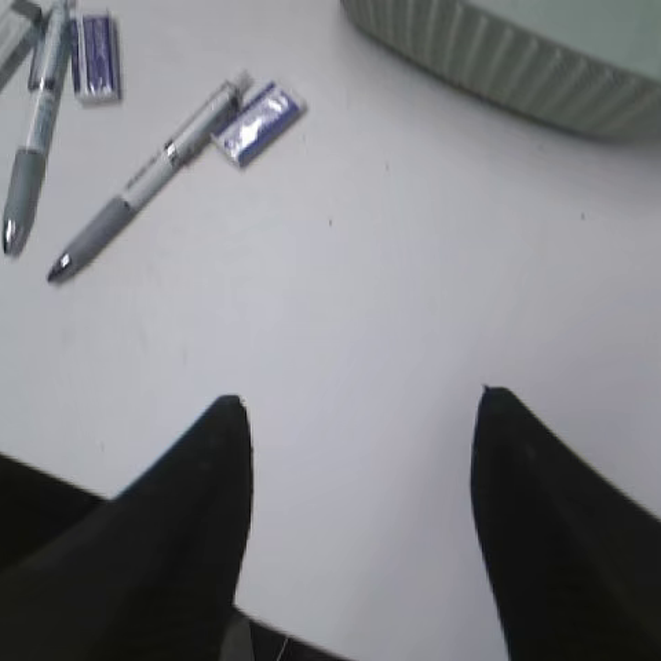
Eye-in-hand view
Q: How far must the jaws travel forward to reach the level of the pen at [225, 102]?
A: The pen at [225, 102]: 25.4 centimetres.
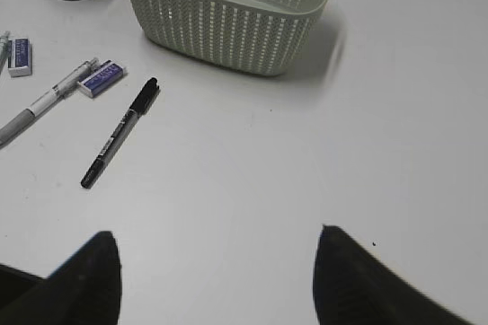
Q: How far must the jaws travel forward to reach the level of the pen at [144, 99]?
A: The pen at [144, 99]: 31.7 centimetres.
